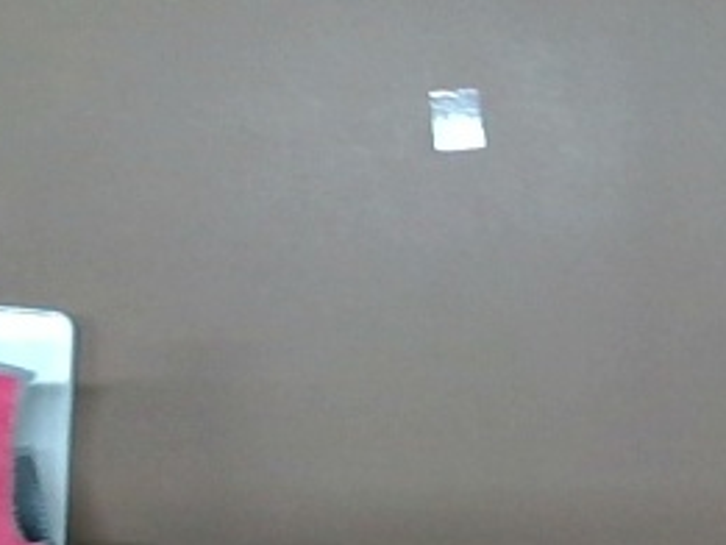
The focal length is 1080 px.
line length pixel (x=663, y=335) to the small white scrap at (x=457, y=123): 6.1 inches
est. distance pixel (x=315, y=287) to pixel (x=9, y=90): 7.6 inches
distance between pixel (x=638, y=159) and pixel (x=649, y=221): 1.3 inches
